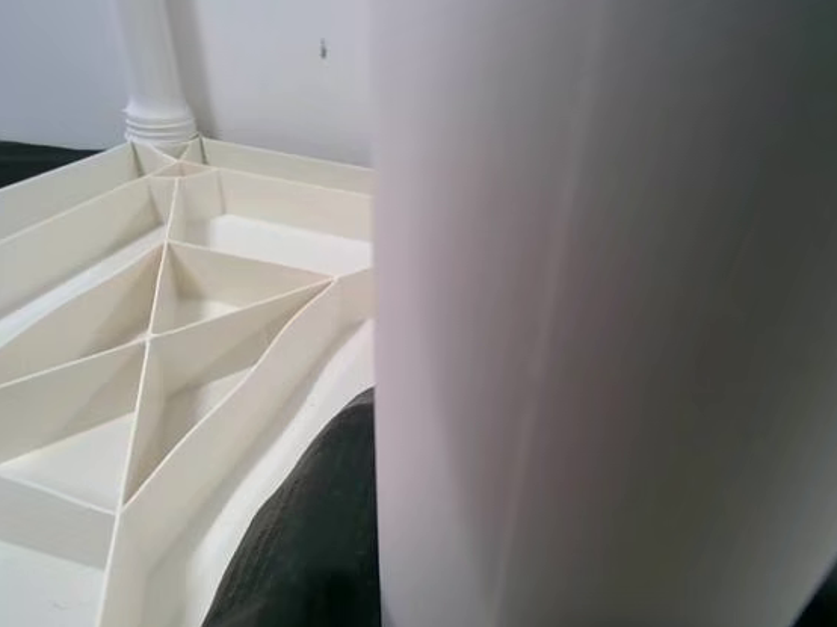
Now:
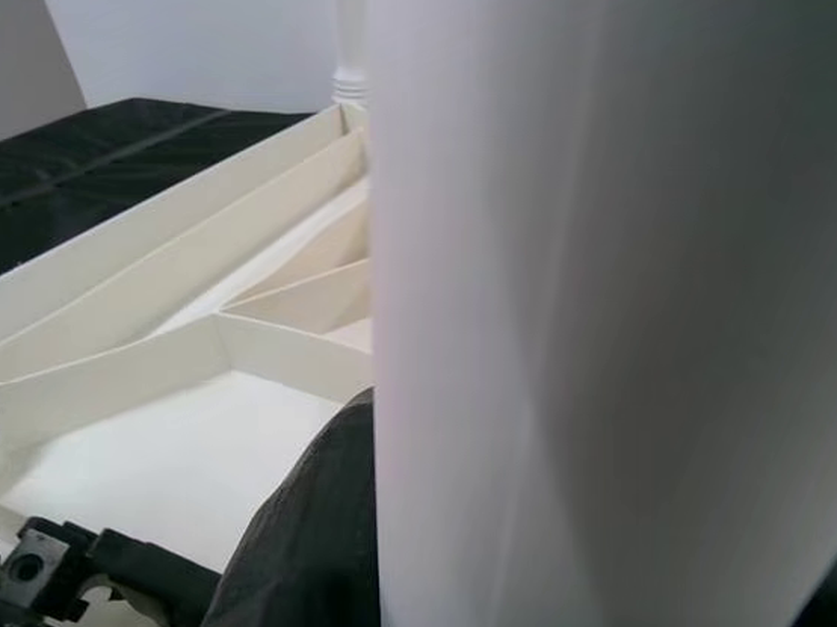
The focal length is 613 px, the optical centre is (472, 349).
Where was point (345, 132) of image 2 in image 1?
[139, 174]
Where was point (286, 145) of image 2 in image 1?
[45, 191]
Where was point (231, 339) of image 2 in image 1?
out of view
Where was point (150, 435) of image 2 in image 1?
out of view
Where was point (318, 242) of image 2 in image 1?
[53, 324]
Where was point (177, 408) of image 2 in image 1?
out of view
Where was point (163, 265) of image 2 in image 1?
out of view
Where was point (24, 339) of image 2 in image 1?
out of view
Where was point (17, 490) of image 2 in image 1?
out of view
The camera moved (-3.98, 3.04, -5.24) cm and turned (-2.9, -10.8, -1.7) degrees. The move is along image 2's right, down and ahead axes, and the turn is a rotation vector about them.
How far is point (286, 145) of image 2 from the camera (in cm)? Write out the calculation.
Same point in image 1: (45, 191)
Lens distortion: small
With the camera's turn undone = (45, 191) rotated by (2.9, 10.8, 1.7) degrees = (199, 165)
Parallax in x = 199 − 286 = -87 px
Pixels from centre = 199 − 472 = -273 px
Depth = (focal length × move right − pixels from centre × move ahead) ÷ parallax = (613 × (-3.98) − (-273) × (-5.24)) ÷ (-87) = (-2439.74 − 1430.52) ÷ (-87) = -3870.26 ÷ (-87) = 44.5 cm
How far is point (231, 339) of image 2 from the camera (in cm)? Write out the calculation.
Same point in image 1: out of view, so can't triangulate
Depth ≈ 26.5 cm
